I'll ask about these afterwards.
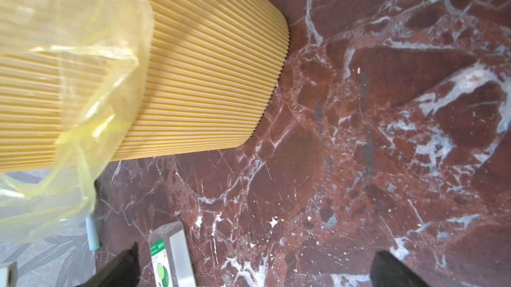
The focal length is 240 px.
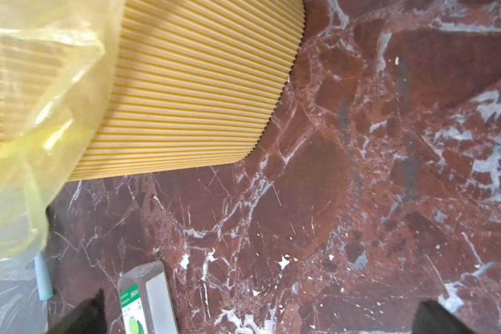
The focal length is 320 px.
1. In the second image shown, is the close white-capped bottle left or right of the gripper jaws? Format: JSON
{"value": "left"}
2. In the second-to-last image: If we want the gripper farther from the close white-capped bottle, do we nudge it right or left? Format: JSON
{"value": "right"}
